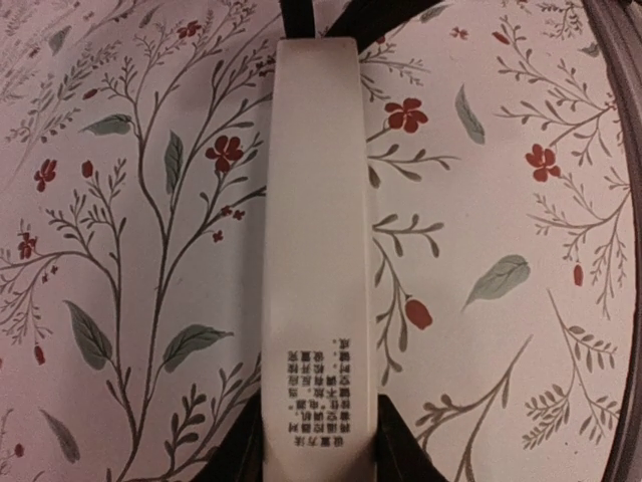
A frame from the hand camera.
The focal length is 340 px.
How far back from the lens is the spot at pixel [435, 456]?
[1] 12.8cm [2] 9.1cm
2

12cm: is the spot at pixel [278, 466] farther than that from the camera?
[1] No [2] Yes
1

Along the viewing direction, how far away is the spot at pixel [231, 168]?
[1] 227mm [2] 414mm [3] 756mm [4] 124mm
4

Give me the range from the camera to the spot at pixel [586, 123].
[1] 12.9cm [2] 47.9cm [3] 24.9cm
1

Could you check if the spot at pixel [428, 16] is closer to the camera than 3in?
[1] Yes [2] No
2

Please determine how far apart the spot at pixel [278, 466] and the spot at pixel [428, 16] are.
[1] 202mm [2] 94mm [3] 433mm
1

